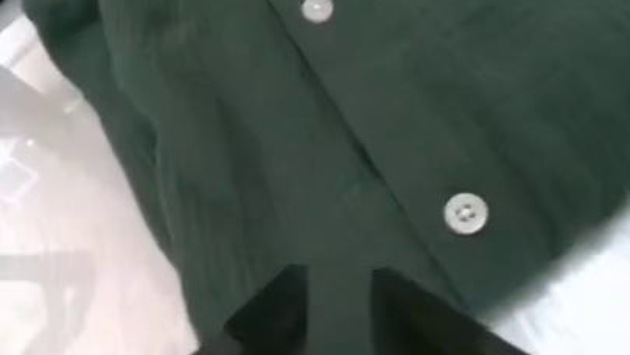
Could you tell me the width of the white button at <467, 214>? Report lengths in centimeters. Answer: 1.3 centimeters.
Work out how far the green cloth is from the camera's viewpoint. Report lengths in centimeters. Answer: 18.3 centimeters.
